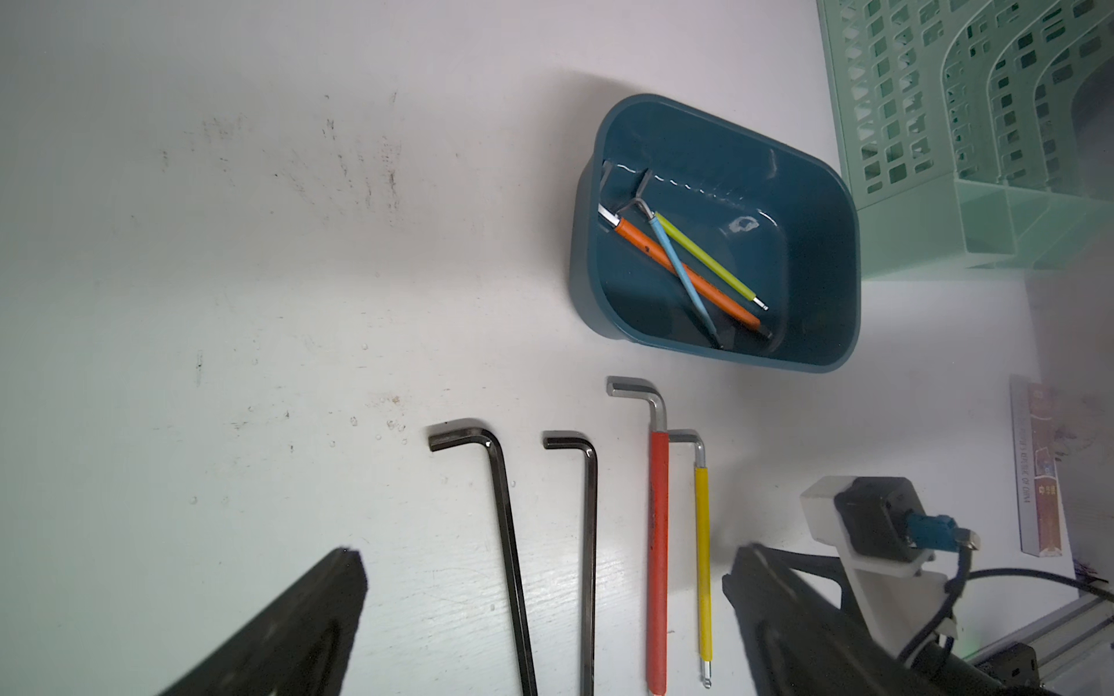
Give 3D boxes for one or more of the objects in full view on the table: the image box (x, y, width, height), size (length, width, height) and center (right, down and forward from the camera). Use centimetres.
dark blue plastic bin: [570, 95, 290, 277]; [25.2, 16.5, 6.5]; [12.3, -7.4, 31.7] cm

